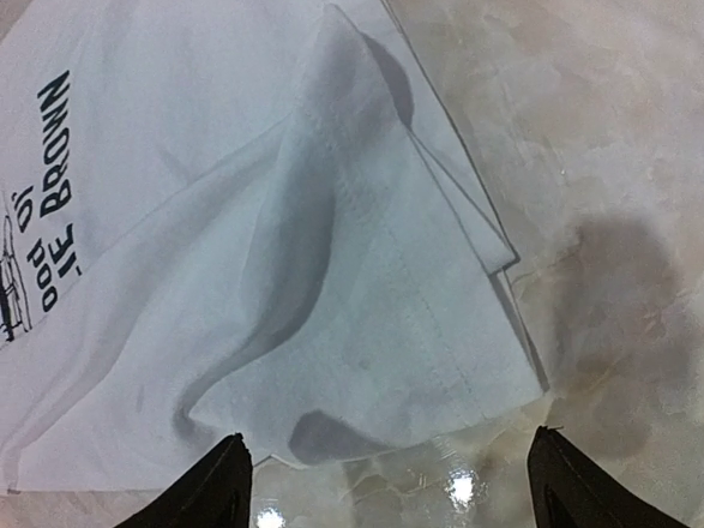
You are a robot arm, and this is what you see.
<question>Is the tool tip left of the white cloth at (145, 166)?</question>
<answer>nope</answer>
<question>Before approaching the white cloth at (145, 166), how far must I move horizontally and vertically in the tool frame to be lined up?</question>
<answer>Shift 0.106 m left and 0.054 m up.</answer>
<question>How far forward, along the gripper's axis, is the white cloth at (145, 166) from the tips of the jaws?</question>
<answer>Around 0.095 m to go.</answer>
